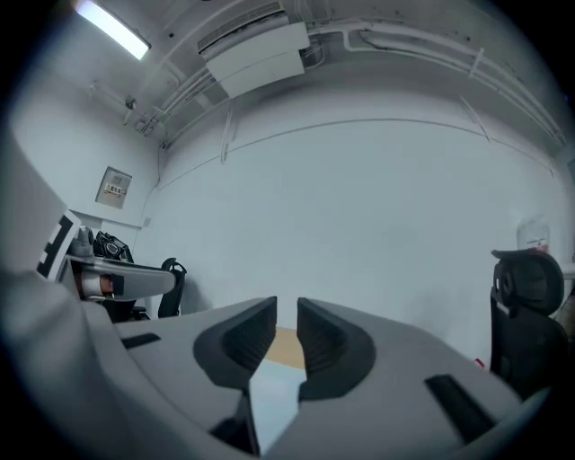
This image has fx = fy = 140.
Guess how far the spot at pixel <207, 138> is from the lens. Report lengths in centimetres. -> 141.1
Quick one: depth of the spot at pixel <257, 167>? Report lengths in centimetres. -> 100.6
Which one is closer up, the spot at pixel <367, 164> or the spot at pixel <236, 270>? -> spot at pixel <367, 164>
Can you tell me whether the spot at pixel <378, 139> or the spot at pixel <179, 140> is closer to the camera? -> spot at pixel <378, 139>
What's the as-the-crow-flies distance from the spot at pixel <257, 167> to the spot at pixel <378, 139>? Report lengths in centimetres. -> 91.9
distance from the spot at pixel <236, 270> to the spot at pixel <367, 164>? Report lengths in centimetres. -> 110.0
how far away is the spot at pixel <239, 190> from the camera in this shot
Report lengths in centimetres. -> 101.7
